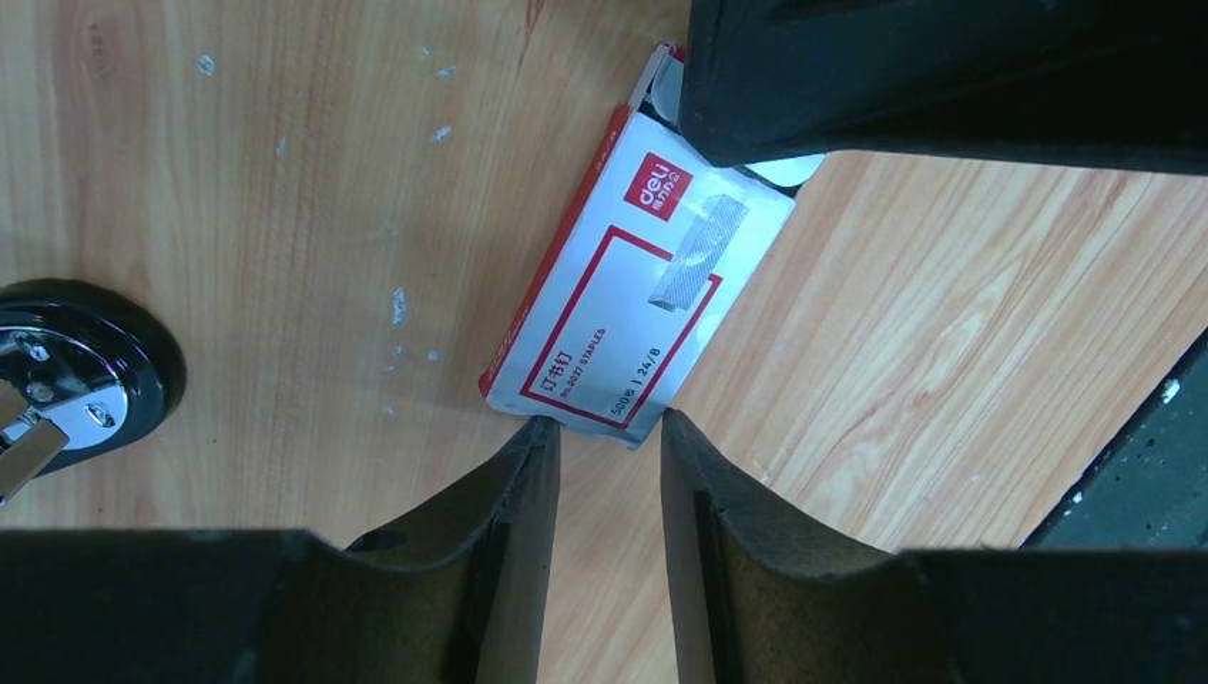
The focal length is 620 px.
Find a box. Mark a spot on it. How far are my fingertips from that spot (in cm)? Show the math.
Where the fingertips would meet: at (609, 420), depth ≈ 14.9 cm
Box: at (673, 221), depth ≈ 11.9 cm
Ahead = object depth − fingertip depth = 11.9 − 14.9 = -3.0 cm
Right of the fingertips ≈ 1.3 cm
Down from the fingertips ≈ -4.2 cm
Distance = √(ahead² + right² + down²) = √((-3.0)² + 1.3² + (-4.2)²) = 5.3 cm
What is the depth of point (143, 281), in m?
0.12
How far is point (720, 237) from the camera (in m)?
0.12
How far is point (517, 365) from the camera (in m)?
0.13
